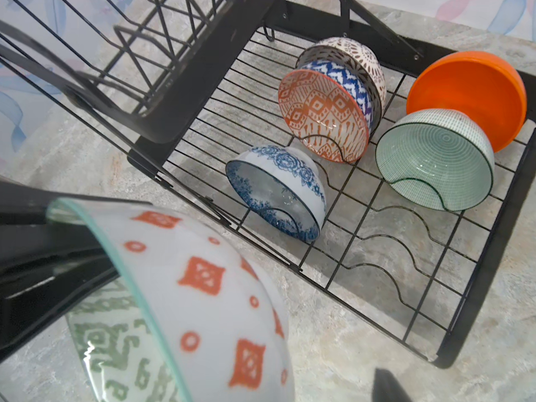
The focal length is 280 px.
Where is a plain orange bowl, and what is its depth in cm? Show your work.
Pixel: (472, 83)
Opposite edges: (423, 71), (525, 117)
Apparent span = √((525 − 423)² + (117 − 71)²) = 112 px
Real span ≈ 10.2 cm
Depth = focal length × real span ÷ apparent span = 280 × 10.2 ÷ 112 = 25.5 cm
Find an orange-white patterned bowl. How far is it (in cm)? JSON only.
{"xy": [323, 115], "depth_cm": 36.5}
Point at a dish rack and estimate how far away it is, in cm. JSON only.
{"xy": [199, 59], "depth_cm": 12.8}
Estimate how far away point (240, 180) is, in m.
0.324
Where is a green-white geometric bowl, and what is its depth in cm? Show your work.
Pixel: (433, 151)
Opposite edges: (376, 160), (493, 160)
Apparent span = 493 − 376 = 117 px
Real span ≈ 11.3 cm
Depth = focal length × real span ÷ apparent span = 280 × 11.3 ÷ 117 = 27.0 cm
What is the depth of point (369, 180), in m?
0.359
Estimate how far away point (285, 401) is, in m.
0.077
